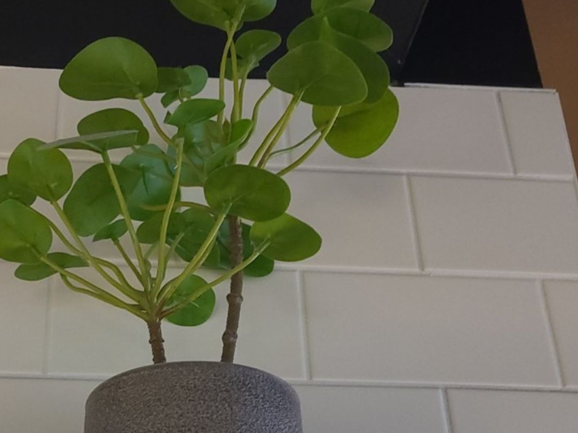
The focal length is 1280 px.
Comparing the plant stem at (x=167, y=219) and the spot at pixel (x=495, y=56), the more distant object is the spot at pixel (x=495, y=56).
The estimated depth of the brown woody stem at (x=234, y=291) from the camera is 68.0 centimeters.
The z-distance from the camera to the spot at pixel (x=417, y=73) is 90.9 centimeters.
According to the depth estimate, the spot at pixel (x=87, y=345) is 77.2 centimeters from the camera.
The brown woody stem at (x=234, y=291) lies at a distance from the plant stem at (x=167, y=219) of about 5.4 centimeters.
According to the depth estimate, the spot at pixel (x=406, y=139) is 87.1 centimeters from the camera.
